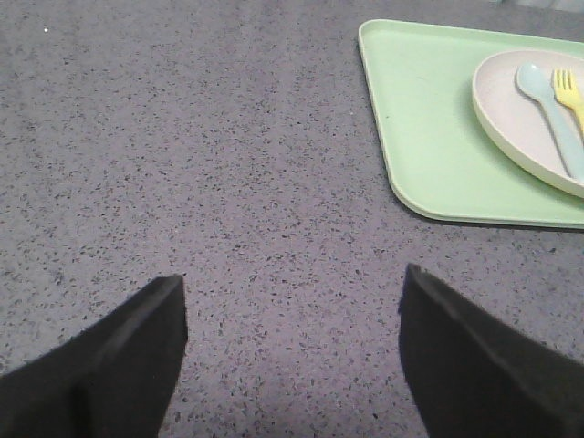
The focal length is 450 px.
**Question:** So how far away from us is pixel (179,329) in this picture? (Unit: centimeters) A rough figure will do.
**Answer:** about 11 centimeters

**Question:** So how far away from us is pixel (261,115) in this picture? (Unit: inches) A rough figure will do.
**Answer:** about 15 inches

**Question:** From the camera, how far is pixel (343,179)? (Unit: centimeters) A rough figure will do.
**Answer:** about 34 centimeters

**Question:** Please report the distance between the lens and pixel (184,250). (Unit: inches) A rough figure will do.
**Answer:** about 11 inches

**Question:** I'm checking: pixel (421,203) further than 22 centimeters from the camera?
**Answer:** yes

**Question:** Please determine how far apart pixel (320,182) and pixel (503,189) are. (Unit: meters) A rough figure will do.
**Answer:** about 0.15 meters

